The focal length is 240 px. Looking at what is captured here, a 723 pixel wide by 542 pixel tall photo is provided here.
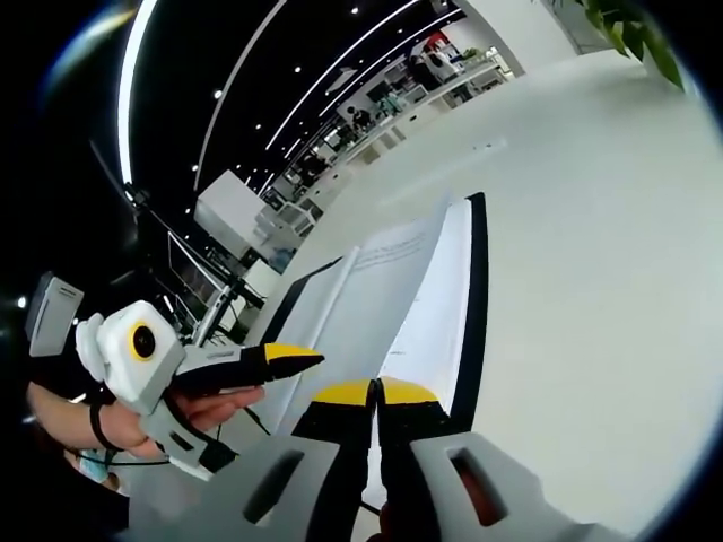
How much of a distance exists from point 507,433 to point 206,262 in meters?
0.751

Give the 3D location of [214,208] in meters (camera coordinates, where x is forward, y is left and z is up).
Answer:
(3.726, 3.000, 1.302)

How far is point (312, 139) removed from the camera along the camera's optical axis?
4942mm

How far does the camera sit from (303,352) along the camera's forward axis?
18.1 cm

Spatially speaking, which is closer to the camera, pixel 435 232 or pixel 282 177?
pixel 435 232

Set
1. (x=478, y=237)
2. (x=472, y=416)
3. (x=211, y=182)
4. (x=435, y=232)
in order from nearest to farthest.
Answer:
(x=472, y=416) → (x=478, y=237) → (x=435, y=232) → (x=211, y=182)

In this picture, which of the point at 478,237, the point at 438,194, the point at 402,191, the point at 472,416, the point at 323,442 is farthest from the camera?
the point at 402,191

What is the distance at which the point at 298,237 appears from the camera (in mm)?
3575

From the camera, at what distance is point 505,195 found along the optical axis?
8.55 inches

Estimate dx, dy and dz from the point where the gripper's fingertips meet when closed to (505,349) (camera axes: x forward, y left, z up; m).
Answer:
(0.002, -0.080, 0.016)

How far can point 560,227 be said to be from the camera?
143 millimetres

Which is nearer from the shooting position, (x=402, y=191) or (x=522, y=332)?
(x=522, y=332)

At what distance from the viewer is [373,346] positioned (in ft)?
0.678

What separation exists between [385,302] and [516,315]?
13.1 centimetres

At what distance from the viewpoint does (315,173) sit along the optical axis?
485.6 centimetres

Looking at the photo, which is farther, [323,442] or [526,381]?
[526,381]

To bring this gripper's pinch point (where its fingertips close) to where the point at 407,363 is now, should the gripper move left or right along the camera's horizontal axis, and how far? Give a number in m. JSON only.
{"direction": "right", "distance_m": 0.023}

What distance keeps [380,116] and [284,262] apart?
387.9cm

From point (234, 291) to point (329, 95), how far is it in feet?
19.600

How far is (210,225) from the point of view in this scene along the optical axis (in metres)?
3.967

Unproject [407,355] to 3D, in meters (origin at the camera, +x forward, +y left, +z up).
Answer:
(0.172, -0.027, -0.059)

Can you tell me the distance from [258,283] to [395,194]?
181.8cm

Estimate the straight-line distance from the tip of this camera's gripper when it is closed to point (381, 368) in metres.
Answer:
0.056

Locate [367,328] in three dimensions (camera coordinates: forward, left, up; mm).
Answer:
(230, 3, -51)

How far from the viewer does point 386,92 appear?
427.6 centimetres

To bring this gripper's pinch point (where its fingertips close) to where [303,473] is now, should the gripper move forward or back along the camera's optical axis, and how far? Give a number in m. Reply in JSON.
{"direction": "back", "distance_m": 0.083}

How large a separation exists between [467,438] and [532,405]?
0.230 feet
